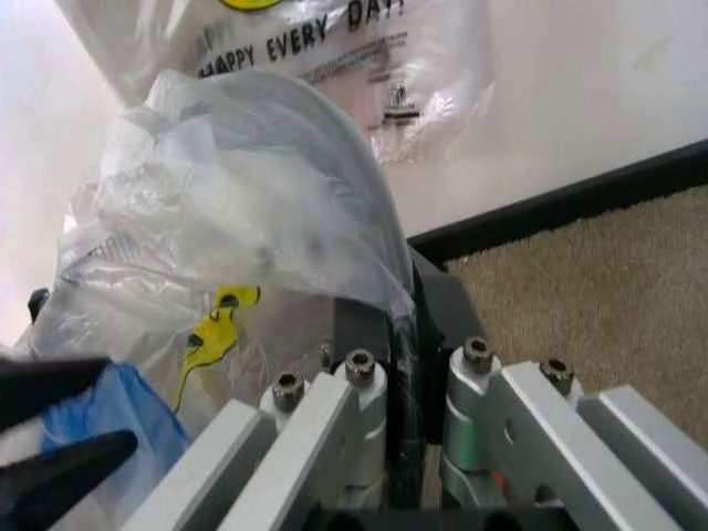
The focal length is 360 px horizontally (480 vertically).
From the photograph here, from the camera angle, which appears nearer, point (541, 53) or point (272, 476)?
point (272, 476)

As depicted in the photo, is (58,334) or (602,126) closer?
(58,334)

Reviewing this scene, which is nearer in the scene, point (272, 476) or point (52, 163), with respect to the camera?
point (272, 476)

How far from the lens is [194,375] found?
0.153 meters

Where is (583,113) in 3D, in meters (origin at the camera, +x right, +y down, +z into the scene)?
(0.254, -0.127, 0.388)

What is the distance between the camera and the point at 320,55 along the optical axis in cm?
31.6

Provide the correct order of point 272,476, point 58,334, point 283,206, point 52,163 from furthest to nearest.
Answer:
point 52,163 → point 58,334 → point 283,206 → point 272,476

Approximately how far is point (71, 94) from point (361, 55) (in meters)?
0.330

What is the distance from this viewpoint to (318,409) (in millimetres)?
71

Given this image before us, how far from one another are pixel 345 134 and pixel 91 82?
0.403 m

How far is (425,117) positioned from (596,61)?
195mm

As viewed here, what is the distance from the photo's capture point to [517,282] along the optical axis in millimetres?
460

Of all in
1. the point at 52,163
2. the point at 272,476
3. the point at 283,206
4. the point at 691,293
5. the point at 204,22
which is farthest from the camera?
the point at 52,163

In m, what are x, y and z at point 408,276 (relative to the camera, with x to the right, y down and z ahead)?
(0.018, 0.002, 0.111)

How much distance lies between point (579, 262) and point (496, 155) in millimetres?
147

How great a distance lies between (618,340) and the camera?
15.23 inches

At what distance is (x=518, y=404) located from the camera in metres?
0.071

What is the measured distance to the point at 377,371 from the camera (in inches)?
3.45

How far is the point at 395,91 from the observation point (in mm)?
317

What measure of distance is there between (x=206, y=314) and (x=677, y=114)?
499mm

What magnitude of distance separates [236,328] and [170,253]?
0.111 ft

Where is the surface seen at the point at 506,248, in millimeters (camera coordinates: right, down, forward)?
(212, -21, 487)

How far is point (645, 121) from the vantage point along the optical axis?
0.392 meters
